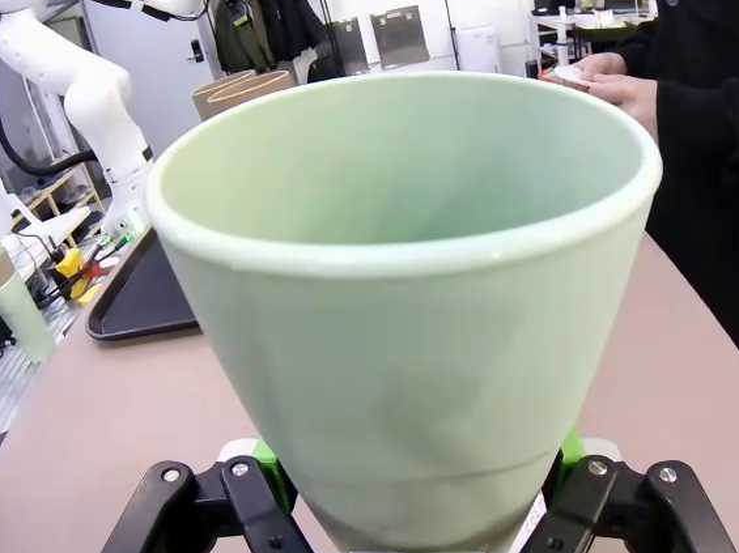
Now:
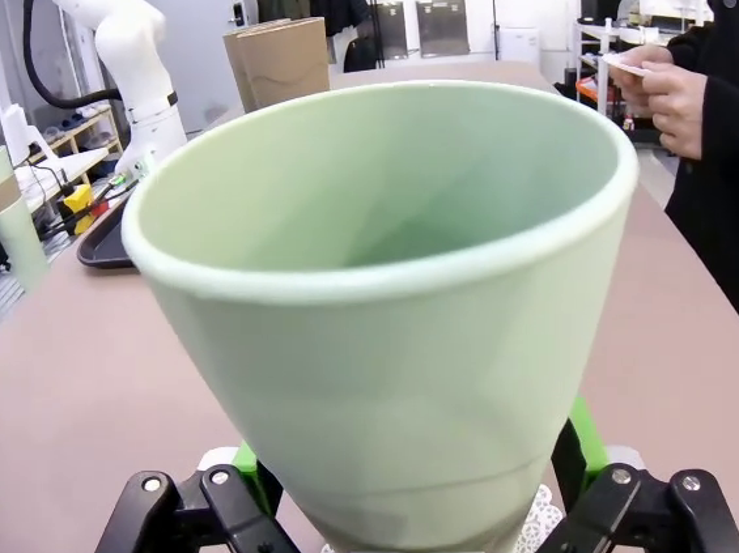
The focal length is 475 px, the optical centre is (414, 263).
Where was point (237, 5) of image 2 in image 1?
[194, 42]
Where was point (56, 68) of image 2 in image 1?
[24, 127]
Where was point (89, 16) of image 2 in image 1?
[55, 83]
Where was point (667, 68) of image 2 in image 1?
[618, 79]
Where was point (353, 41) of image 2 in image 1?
[313, 62]
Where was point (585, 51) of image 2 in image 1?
[543, 42]
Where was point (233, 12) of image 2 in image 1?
[191, 49]
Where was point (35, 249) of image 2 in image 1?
[36, 318]
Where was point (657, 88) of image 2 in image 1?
[610, 98]
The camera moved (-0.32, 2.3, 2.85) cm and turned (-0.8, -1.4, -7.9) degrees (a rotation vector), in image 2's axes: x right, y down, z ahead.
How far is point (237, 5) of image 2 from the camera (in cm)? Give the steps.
Same point in image 1: (194, 42)
Lens distortion: too large to triangulate
Estimated depth ≈ 341.2 cm
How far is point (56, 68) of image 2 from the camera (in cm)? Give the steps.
Same point in image 1: (24, 127)
Lens distortion: too large to triangulate
Estimated depth ≈ 277.4 cm
